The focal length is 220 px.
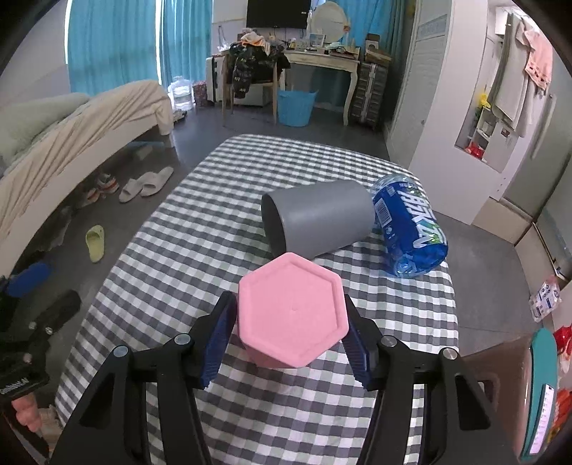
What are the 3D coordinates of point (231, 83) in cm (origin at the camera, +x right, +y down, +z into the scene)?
(-40.8, -118.0, 131.9)

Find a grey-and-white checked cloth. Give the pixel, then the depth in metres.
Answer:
[172,250], 0.225 metres

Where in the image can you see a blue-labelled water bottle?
(411, 229)

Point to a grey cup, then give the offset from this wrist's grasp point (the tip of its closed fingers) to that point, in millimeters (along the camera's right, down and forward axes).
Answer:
(318, 221), offset (27, -52, 59)

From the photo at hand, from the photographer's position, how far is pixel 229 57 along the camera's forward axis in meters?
1.20

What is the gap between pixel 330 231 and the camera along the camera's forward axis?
7.70 inches

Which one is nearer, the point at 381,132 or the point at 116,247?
the point at 116,247

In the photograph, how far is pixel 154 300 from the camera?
0.606 ft

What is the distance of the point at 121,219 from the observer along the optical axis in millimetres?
932

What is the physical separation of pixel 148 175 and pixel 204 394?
1.37 meters

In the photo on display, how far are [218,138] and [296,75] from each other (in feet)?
4.43

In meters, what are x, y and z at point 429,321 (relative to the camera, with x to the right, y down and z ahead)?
(0.150, 0.085, 0.183)

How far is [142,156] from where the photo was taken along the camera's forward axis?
134.0cm

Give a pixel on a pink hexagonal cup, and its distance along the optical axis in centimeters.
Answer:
(291,311), 9.1 centimeters

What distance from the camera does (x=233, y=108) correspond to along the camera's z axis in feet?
6.94

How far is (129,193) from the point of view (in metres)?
1.03

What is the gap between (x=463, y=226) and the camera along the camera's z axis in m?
1.09

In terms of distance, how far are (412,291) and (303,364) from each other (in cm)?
18.4

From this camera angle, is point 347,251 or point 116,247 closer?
point 347,251

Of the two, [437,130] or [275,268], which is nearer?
[275,268]

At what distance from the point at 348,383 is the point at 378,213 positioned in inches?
7.04
